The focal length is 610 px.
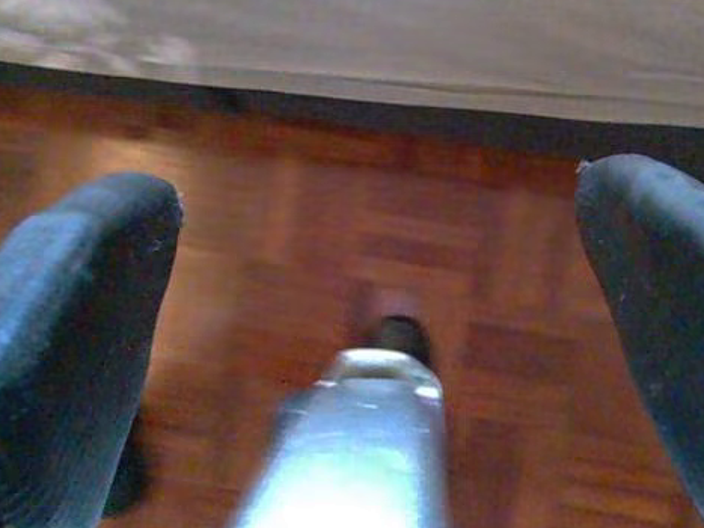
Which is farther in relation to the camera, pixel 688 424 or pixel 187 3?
pixel 187 3

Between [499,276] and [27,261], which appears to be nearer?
[27,261]

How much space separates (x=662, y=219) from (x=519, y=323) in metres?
0.64

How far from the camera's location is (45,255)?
6.9cm

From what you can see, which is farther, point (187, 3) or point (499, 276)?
point (499, 276)

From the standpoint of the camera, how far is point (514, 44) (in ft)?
1.32

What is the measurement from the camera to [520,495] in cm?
69.3

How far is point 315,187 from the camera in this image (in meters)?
0.71

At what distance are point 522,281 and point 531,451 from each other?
0.639 feet

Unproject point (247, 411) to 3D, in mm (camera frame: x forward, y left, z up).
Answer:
(716, 120, -170)

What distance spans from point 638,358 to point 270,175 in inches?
25.74

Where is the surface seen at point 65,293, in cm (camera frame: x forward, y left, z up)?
(6.7, 3.1, -0.3)

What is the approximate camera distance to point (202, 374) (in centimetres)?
71.9

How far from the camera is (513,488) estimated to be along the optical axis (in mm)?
694

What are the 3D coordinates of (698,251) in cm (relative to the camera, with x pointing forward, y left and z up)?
(6.8, -4.0, 0.1)

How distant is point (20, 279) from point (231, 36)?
426 mm

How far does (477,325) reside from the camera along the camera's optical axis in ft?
2.27

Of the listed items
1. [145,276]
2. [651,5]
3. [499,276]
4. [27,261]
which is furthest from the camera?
[499,276]

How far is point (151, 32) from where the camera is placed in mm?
465

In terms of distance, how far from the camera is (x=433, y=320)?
697 millimetres

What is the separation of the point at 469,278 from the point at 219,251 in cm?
29.3

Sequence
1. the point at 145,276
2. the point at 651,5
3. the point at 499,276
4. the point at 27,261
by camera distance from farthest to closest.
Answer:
the point at 499,276 → the point at 651,5 → the point at 145,276 → the point at 27,261
